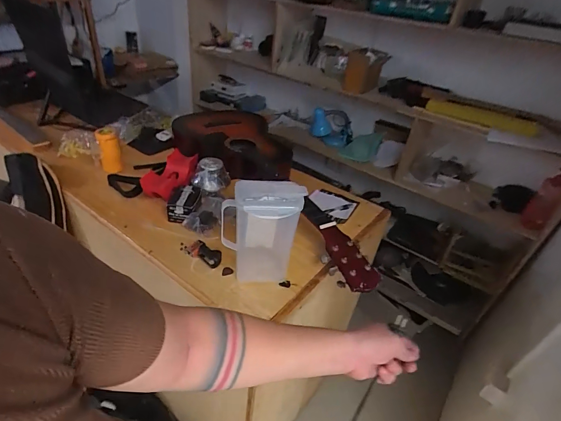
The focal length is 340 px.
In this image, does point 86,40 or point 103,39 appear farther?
point 103,39

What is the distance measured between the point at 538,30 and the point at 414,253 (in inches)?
41.33

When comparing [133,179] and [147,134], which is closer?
[133,179]

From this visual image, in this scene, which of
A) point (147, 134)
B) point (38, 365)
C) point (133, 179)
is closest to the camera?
point (38, 365)

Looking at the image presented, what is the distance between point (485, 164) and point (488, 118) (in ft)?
0.916

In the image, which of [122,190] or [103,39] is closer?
[122,190]

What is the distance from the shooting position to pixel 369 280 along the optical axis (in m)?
0.731

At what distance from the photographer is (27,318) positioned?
0.175 m

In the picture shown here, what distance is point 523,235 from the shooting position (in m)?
1.541

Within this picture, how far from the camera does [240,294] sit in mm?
710

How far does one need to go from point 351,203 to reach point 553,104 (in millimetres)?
1139

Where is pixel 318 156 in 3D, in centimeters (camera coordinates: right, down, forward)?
(21.5, -30.3, 197.1)

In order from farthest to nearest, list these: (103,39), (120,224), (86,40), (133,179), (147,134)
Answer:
(103,39)
(86,40)
(147,134)
(133,179)
(120,224)

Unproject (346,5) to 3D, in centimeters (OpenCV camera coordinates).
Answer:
(31.7, -100.0, 174.3)

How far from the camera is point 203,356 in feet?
1.306

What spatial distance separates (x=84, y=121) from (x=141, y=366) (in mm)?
1214

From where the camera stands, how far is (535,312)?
114.7 centimetres

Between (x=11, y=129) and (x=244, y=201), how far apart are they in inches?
42.02

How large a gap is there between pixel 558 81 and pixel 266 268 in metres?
1.474

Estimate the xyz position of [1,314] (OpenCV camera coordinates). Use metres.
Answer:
(-0.142, 0.053, 0.164)

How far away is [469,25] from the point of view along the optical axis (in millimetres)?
1435

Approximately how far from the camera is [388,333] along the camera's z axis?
1.783 ft

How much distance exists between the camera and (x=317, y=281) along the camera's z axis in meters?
0.781
